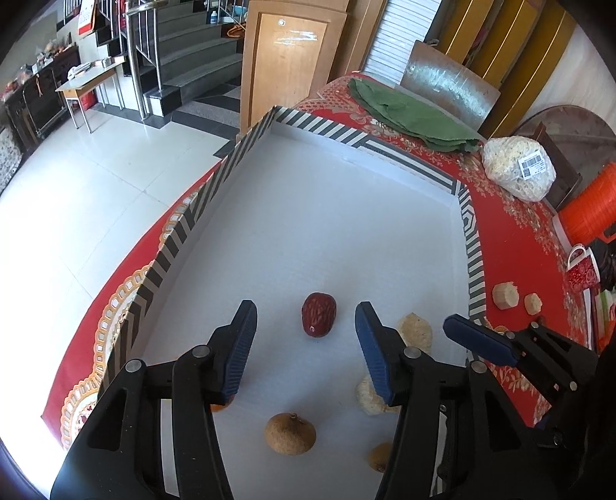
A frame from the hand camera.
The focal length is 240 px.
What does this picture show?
A black gripper is held over a white tray with a striped rim, with a dark red date between its fingers and several brown and tan items nearby.
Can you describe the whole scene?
A white tray with a black and white striped rim sits on a table with a red patterned cloth, holding a red date and some round brown and tan items under a black gripper. A green cloth, a white bag with a label and a red patterned mug are also on the table. Behind it are a pale tiled floor, a staircase with metal railings and a small table.
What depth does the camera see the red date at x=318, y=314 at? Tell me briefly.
The red date at x=318, y=314 sits about 14 cm away.
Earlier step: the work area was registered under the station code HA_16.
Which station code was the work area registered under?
The work area was registered under station code HA_16.
